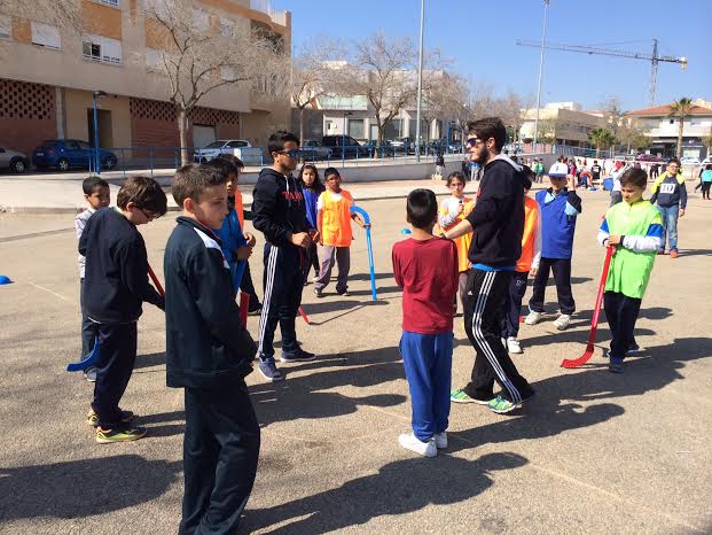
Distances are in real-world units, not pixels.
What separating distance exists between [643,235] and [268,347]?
3.18 m

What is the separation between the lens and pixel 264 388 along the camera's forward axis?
14.7ft

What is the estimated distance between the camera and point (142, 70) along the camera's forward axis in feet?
109

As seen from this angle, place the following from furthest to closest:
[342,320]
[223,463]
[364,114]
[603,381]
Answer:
[364,114]
[342,320]
[603,381]
[223,463]

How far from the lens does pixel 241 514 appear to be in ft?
9.02

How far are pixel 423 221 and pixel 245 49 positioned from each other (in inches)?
1176

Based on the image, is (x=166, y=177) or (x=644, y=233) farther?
(x=166, y=177)

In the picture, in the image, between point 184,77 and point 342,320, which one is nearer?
point 342,320

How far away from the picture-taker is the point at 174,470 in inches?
130

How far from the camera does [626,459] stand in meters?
3.47

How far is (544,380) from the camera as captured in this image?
471 cm

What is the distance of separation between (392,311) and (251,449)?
4200mm

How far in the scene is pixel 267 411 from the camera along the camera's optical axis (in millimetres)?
4086

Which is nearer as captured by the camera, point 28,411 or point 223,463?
point 223,463

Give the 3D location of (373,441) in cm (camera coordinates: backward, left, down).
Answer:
(-366, -11, 110)

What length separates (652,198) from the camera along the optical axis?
10.8m

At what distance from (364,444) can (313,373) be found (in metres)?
1.24

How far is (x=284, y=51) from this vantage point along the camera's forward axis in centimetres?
4475

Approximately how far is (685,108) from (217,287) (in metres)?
80.0

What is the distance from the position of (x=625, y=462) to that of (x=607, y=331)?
2871 millimetres

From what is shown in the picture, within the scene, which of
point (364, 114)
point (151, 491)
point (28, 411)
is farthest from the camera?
point (364, 114)

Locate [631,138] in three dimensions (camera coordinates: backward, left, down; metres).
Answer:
(-77.06, -36.71, -17.21)

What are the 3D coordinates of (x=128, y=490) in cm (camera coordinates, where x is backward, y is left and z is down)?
(-309, 122, 119)
